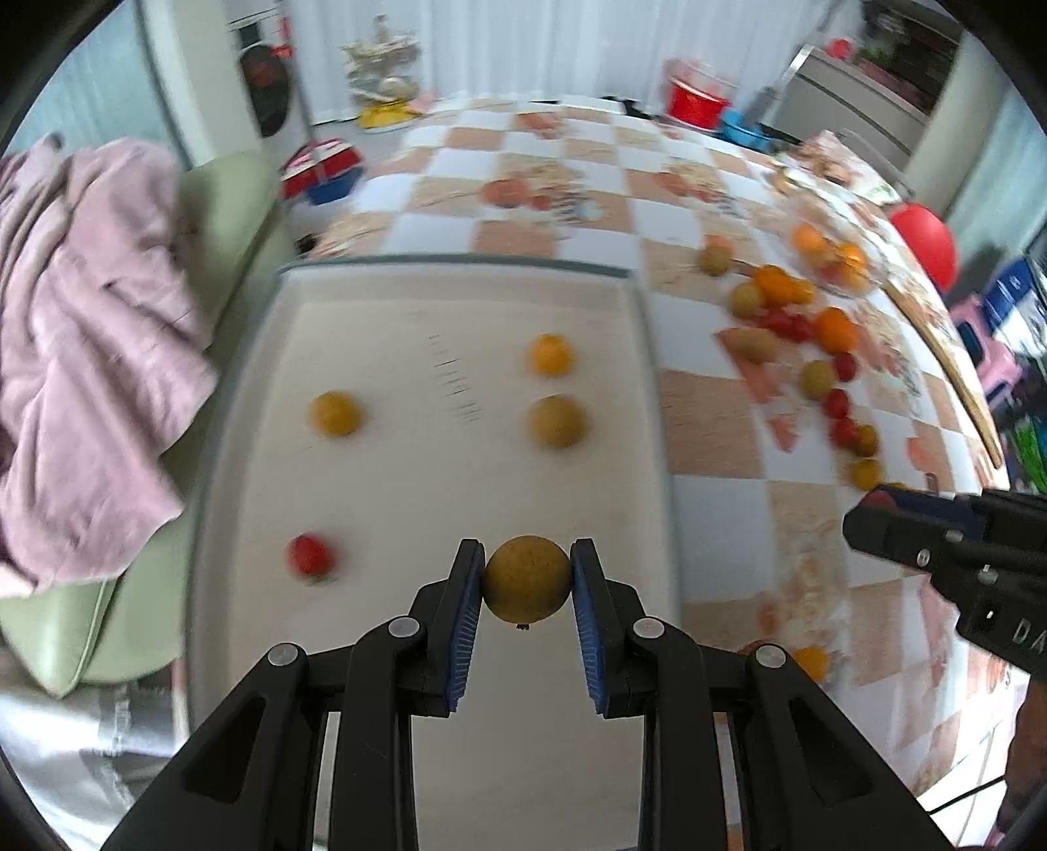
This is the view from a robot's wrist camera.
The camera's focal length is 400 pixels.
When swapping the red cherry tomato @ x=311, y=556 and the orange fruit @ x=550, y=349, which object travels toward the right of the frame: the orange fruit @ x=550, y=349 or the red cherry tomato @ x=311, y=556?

the red cherry tomato

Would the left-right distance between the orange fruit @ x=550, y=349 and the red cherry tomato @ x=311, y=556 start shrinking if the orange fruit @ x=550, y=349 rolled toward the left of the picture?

yes

